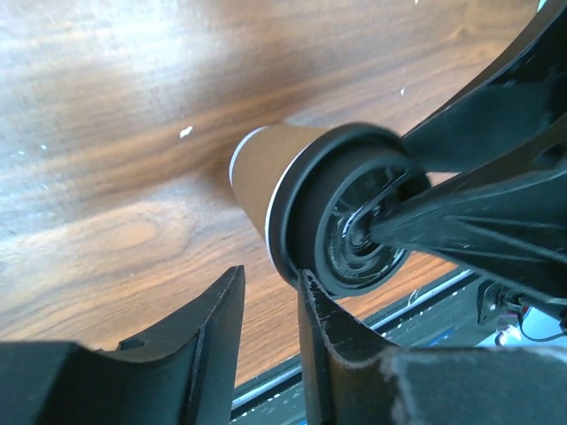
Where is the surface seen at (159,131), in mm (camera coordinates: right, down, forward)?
(-76, -49, 201)

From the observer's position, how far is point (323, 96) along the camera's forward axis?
0.24 meters

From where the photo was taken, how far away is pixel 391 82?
0.874 feet

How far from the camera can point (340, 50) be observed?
0.776 ft

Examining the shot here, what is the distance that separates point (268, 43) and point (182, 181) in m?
0.10

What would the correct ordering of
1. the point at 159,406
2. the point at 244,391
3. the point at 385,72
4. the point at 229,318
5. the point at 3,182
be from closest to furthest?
the point at 159,406
the point at 229,318
the point at 3,182
the point at 385,72
the point at 244,391

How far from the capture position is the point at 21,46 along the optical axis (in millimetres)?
159

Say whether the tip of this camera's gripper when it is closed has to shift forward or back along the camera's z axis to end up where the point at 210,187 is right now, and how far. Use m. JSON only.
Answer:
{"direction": "forward", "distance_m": 0.080}

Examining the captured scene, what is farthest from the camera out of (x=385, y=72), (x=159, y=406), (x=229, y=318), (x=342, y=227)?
(x=385, y=72)

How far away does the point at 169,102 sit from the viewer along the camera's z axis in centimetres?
19.8

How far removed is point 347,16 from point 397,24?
45mm

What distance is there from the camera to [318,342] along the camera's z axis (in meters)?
0.07

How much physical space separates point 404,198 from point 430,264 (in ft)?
0.83

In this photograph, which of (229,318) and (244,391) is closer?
(229,318)

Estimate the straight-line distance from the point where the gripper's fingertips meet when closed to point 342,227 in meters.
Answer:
0.04

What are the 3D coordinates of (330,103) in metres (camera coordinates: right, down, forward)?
(0.029, -0.081, 0.248)

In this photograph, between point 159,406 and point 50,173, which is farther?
point 50,173

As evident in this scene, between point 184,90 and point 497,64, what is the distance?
159 millimetres

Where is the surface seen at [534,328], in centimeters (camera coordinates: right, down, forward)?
(34.8, 16.0, 48.4)

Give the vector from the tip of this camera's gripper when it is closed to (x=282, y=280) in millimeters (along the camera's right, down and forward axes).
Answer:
(2, 30, 139)

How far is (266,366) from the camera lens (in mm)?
316

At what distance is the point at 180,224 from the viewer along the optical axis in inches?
8.96

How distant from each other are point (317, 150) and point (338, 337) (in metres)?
0.09

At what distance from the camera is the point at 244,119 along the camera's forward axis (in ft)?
0.73

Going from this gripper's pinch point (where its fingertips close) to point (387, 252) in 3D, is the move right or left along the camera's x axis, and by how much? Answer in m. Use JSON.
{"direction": "right", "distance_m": 0.058}

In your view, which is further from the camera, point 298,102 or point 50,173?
point 298,102

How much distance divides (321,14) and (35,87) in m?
0.17
